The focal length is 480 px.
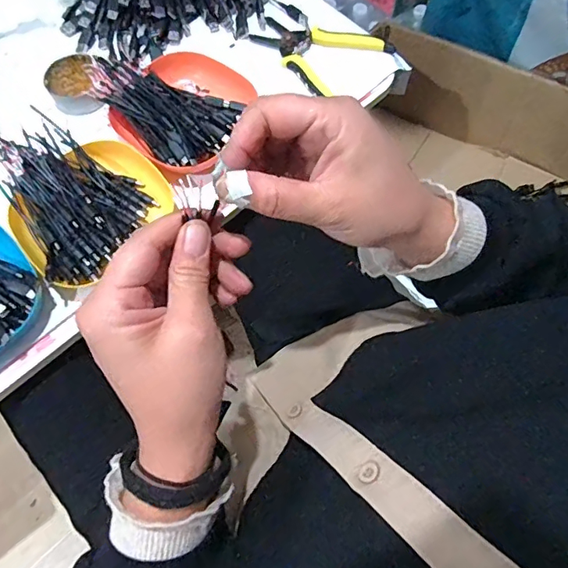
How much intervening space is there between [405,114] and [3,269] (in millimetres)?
707

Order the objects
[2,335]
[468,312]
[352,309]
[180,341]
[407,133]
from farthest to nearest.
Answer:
[407,133] → [352,309] → [2,335] → [468,312] → [180,341]

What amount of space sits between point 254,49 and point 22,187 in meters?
0.30

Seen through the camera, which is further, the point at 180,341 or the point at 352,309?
the point at 352,309

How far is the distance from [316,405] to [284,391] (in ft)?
0.11

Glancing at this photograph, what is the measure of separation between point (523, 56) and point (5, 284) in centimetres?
75.0

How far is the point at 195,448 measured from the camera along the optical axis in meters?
0.25

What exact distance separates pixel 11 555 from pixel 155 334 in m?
0.85

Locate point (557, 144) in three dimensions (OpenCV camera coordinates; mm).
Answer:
(446, -227, 750)

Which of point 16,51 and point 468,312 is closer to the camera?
point 468,312

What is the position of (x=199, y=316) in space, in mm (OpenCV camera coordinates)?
(-41, 15, 240)

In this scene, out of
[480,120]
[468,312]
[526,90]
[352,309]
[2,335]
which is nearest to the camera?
[468,312]

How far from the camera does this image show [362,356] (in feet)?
1.11

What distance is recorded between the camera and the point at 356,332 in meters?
0.35

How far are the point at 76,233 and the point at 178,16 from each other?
306mm

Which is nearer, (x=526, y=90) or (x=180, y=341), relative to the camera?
(x=180, y=341)

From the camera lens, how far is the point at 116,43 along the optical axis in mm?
553

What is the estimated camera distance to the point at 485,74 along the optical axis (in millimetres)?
729

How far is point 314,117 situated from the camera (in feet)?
0.77

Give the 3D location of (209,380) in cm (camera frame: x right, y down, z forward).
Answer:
(-3.6, 4.6, 24.3)

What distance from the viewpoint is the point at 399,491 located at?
24.2 cm

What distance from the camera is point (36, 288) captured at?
17.19 inches

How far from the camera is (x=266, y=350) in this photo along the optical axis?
542mm
